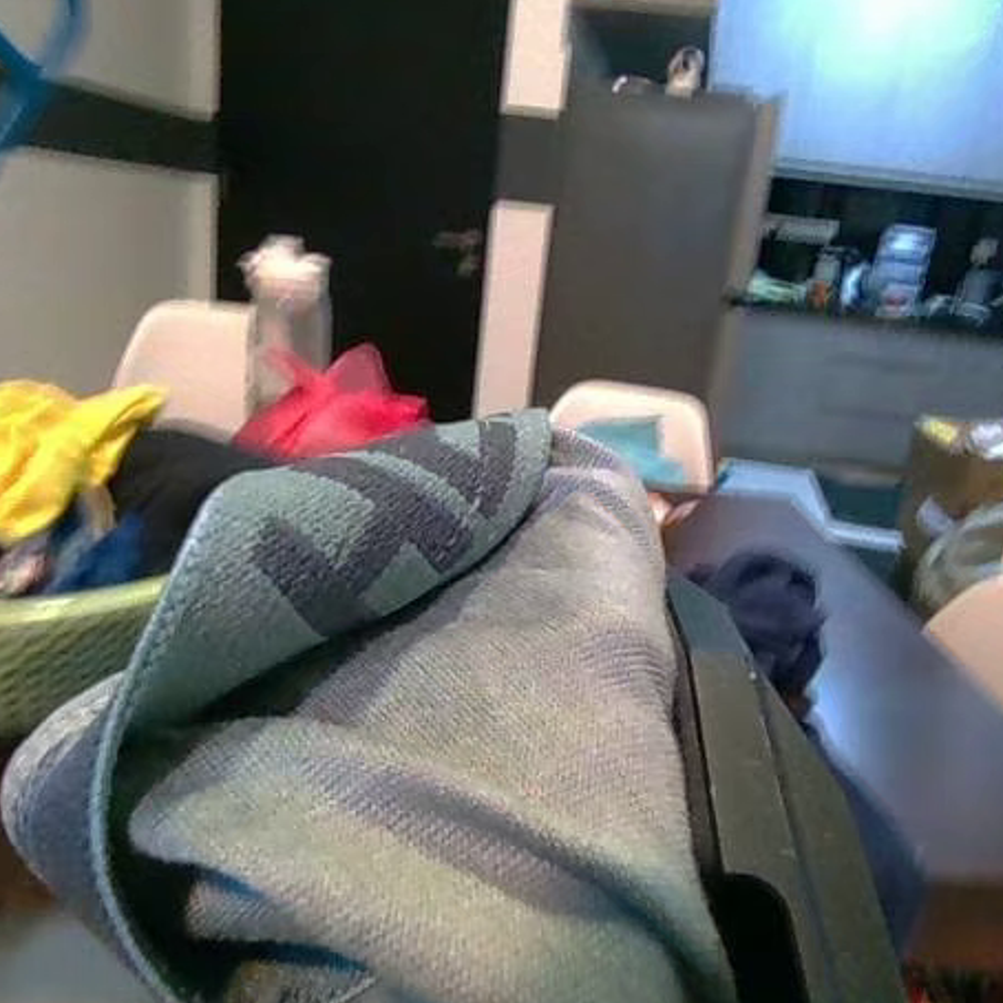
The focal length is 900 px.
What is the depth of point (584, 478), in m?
0.108
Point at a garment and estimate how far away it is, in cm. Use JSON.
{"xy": [389, 716], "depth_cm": 7.1}
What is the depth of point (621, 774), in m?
0.069
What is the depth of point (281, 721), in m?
0.070
